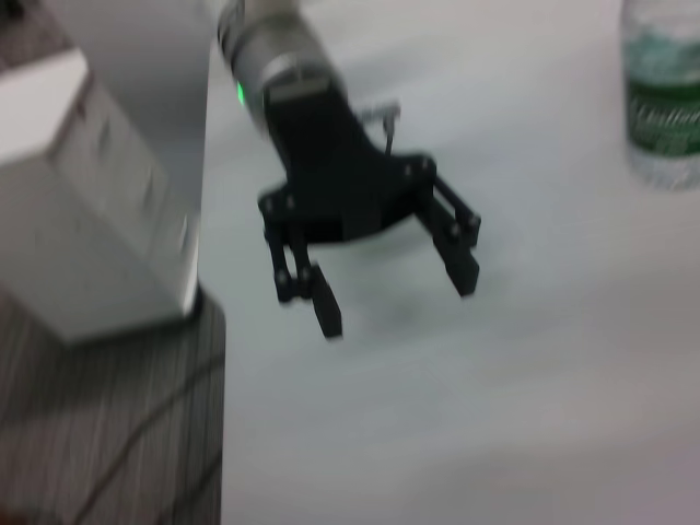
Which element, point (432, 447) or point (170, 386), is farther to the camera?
point (170, 386)

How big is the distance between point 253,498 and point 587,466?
6.69 inches

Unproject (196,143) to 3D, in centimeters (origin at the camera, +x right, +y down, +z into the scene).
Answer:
(-20.9, -15.7, 86.4)

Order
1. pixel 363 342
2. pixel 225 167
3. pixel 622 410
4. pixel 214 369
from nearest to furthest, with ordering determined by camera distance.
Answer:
pixel 622 410, pixel 363 342, pixel 225 167, pixel 214 369

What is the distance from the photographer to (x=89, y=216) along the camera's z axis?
1275mm

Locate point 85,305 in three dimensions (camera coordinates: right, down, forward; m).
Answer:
(-0.597, 0.091, 1.467)

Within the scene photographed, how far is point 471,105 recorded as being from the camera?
1.727 feet

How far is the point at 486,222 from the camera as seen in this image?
0.44m

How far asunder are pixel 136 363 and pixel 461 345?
1.25m

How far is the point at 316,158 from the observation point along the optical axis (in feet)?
1.06

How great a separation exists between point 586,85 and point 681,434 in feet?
0.94

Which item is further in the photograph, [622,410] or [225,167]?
[225,167]

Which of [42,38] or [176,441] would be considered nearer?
[176,441]

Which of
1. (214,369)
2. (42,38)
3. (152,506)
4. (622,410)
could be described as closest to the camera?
(622,410)

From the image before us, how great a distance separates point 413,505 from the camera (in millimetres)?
324

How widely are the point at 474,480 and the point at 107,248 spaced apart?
45.94 inches

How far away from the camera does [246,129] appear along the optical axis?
1.991 ft

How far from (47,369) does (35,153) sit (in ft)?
2.03

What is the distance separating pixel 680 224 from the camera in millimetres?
388

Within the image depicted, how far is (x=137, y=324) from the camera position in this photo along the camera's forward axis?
151.9 cm

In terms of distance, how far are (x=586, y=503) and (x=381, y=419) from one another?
11.1 centimetres

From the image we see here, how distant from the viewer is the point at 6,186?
1205 millimetres

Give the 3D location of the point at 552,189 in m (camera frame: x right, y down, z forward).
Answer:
(0.128, -0.049, 0.437)
